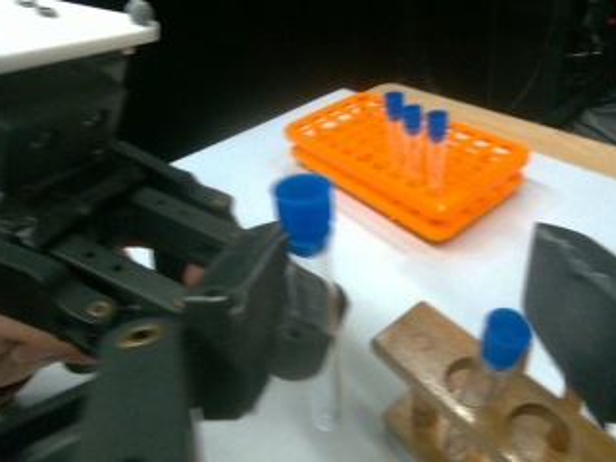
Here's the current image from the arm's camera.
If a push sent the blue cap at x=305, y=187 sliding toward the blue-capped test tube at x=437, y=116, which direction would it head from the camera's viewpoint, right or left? Right
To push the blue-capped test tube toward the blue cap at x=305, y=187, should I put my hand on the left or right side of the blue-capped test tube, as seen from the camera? Right
